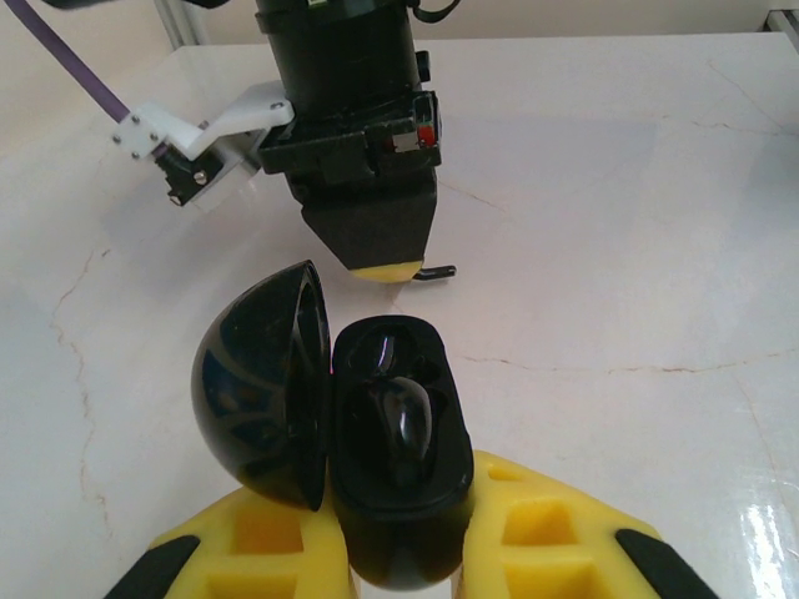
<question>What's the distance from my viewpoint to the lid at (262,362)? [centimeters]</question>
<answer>7.2 centimeters</answer>
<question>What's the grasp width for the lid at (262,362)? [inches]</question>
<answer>0.9 inches</answer>
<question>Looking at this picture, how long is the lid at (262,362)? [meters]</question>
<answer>0.035 meters</answer>
